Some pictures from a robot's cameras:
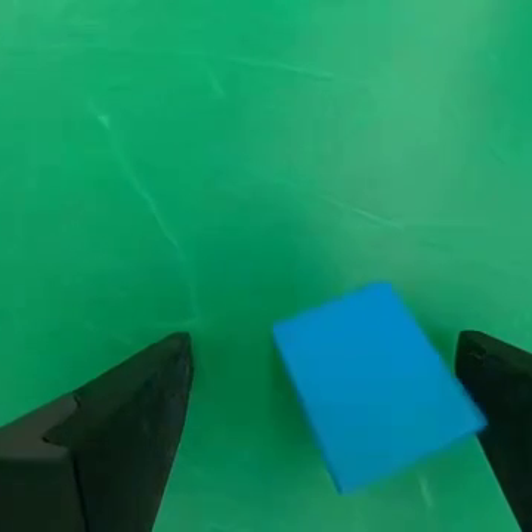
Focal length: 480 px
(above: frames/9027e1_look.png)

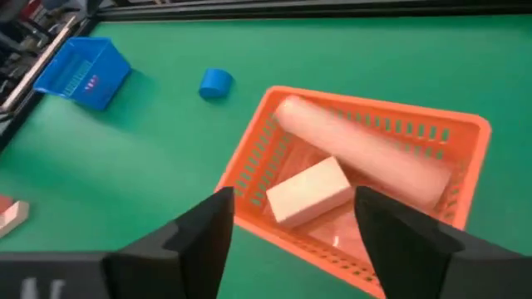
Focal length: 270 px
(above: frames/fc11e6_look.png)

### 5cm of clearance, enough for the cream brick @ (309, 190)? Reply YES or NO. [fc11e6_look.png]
YES.

